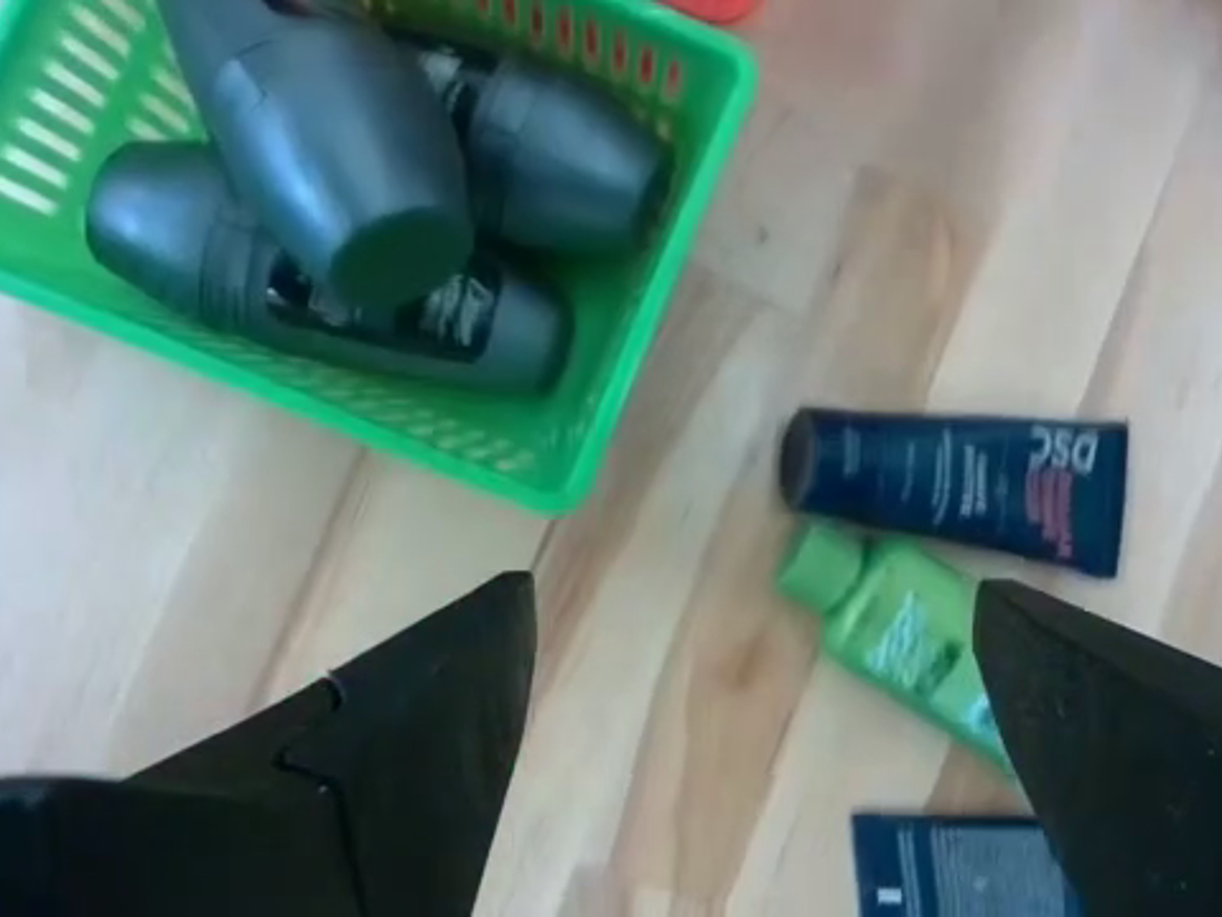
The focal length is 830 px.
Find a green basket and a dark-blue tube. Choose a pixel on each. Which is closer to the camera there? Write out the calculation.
Green basket: at (75, 90), depth ≈ 18.8 cm
Dark-blue tube: at (991, 482), depth ≈ 22.1 cm
Comparison: 18.8 < 22.1
Closer: green basket
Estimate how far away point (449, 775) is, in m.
0.077
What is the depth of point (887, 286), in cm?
24.0
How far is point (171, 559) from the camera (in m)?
0.225
